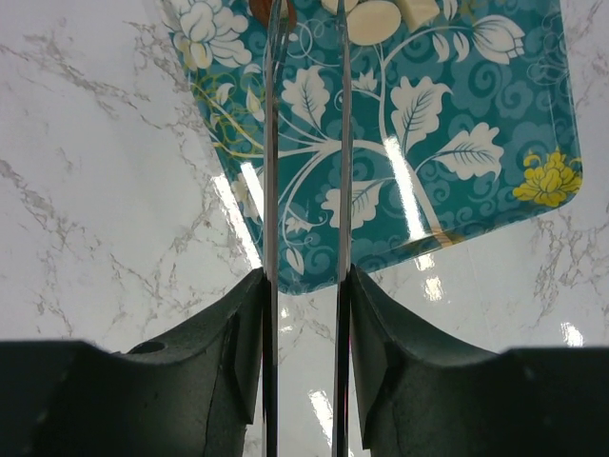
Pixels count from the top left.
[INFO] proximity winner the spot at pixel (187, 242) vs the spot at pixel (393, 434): spot at pixel (393, 434)
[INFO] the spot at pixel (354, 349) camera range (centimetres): 13
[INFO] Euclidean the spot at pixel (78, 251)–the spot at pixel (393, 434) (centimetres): 32
